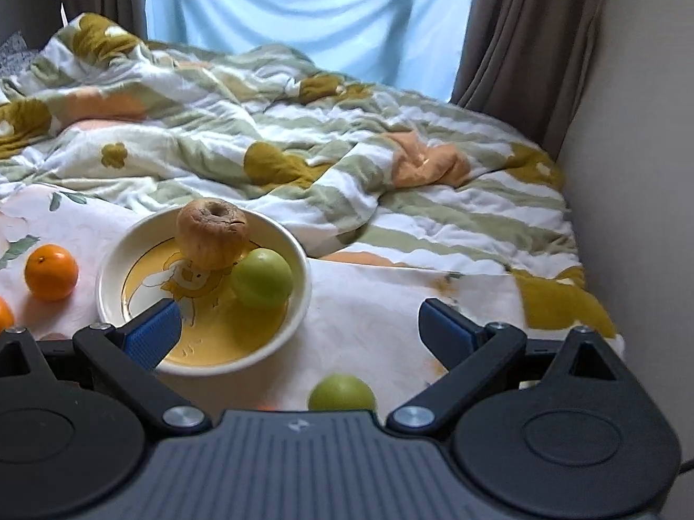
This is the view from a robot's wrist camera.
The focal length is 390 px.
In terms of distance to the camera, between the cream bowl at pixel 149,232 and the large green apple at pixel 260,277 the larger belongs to the cream bowl.
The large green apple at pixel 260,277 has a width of five centimetres.
